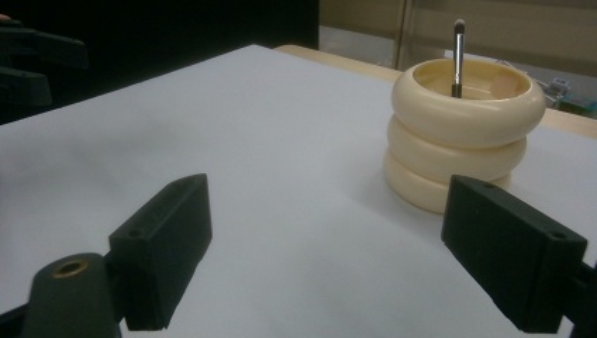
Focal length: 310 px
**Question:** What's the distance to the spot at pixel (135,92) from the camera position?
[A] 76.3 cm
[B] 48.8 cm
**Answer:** [B]

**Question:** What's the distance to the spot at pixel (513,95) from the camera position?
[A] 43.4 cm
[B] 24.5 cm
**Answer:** [B]

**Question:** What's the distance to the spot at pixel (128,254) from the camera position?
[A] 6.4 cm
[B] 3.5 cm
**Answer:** [A]

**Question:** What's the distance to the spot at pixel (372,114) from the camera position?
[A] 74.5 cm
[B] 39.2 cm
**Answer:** [B]

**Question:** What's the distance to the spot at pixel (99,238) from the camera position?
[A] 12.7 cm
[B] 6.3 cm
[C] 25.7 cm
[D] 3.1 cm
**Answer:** [C]

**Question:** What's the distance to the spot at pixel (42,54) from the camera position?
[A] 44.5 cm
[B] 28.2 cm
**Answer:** [B]

